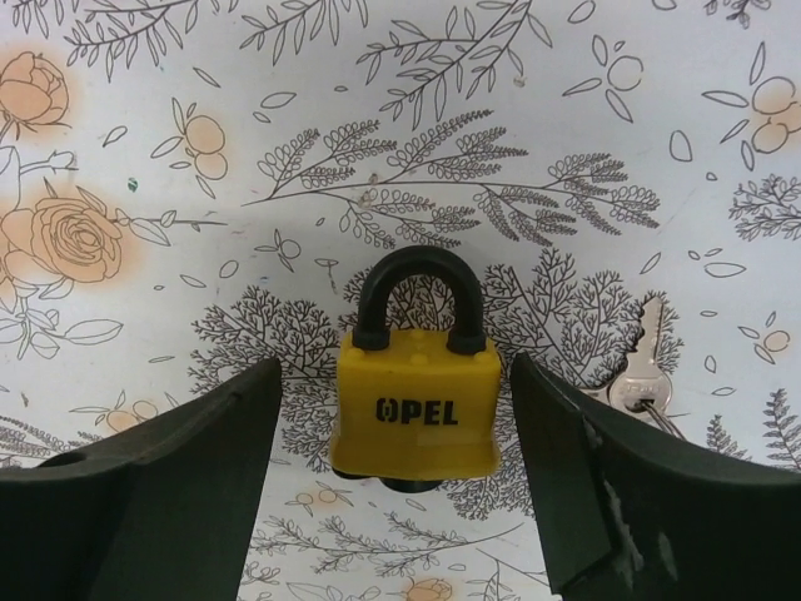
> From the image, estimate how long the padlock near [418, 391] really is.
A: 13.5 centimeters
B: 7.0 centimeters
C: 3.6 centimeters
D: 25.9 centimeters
B: 7.0 centimeters
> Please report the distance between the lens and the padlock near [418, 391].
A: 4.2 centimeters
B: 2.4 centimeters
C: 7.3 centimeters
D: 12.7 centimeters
D: 12.7 centimeters
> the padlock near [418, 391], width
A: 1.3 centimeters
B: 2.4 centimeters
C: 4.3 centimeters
C: 4.3 centimeters
